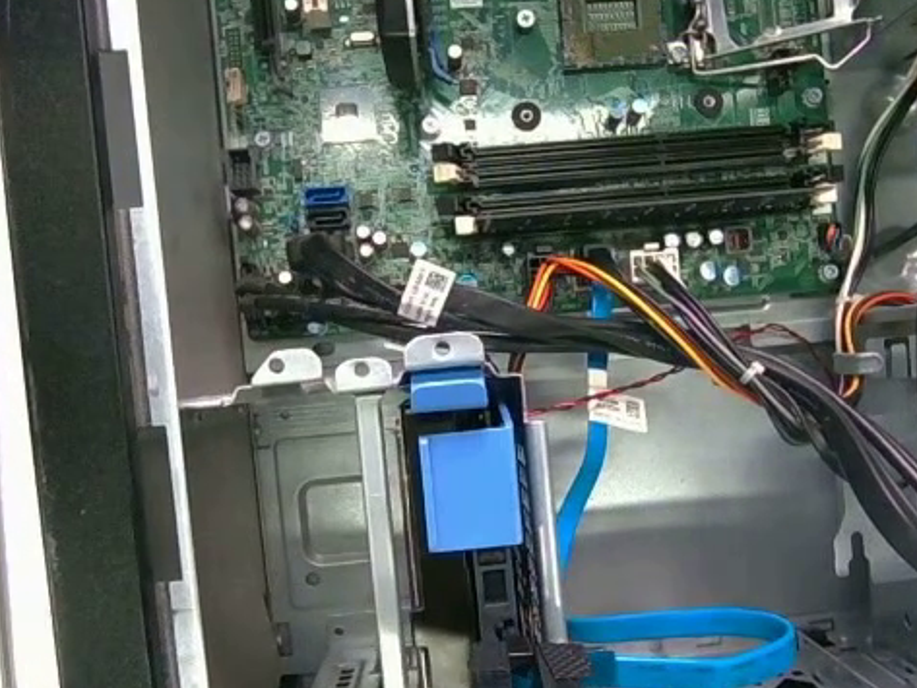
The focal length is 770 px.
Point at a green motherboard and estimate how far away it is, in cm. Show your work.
Pixel: (549, 10)
Edge pixels: (223, 103), (826, 103)
Size in the image = 826 - 223 = 603 px
Physical size: about 24.6 cm
Distance = focal length * physical size / size in the image = 770 * 24.6 / 603 = 31.4 cm
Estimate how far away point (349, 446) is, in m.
0.32
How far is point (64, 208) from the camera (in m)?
0.15
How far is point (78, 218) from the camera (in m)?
0.15
